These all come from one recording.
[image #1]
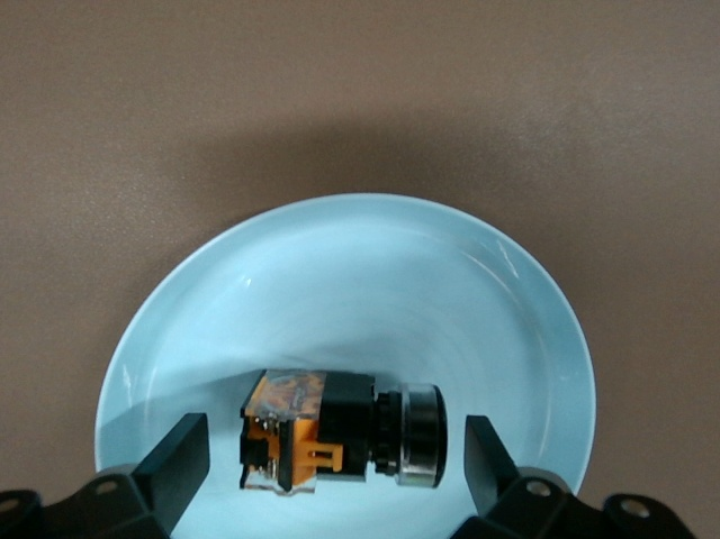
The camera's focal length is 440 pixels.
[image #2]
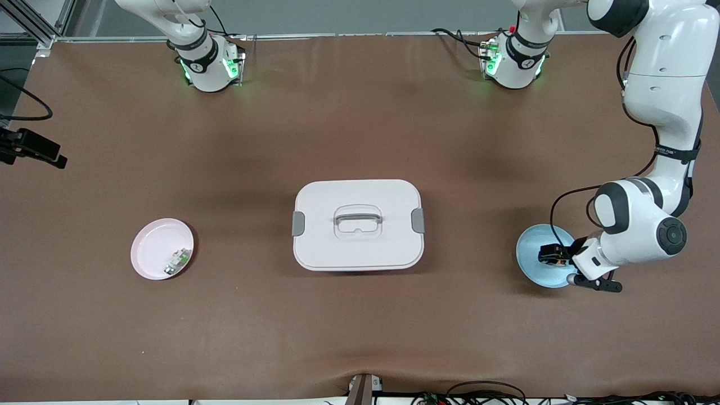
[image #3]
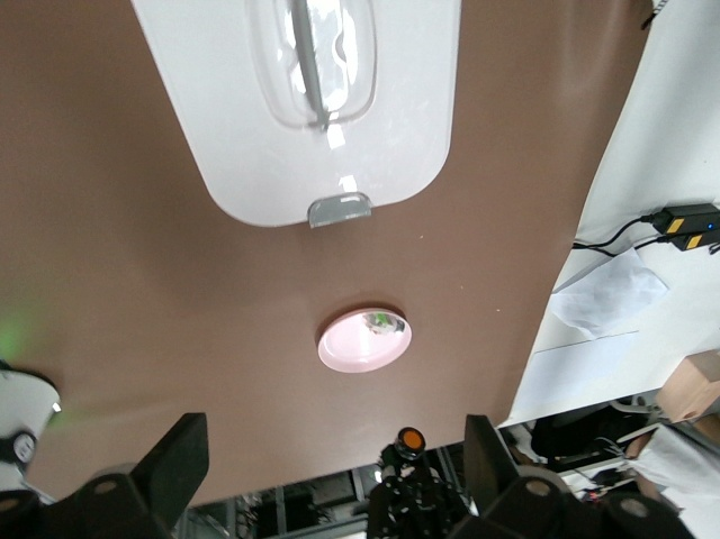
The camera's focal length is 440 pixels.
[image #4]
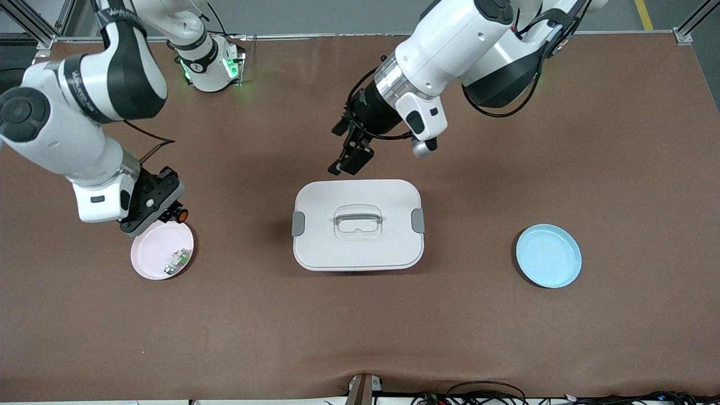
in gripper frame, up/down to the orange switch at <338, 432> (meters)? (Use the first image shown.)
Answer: You need 0.014 m up.
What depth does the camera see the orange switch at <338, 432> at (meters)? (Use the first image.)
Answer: Approximately 0.139 m.
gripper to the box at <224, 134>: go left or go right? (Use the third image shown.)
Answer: From what I can see, left.
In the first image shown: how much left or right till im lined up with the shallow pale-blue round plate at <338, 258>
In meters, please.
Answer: I'd say 0.001 m to the right.
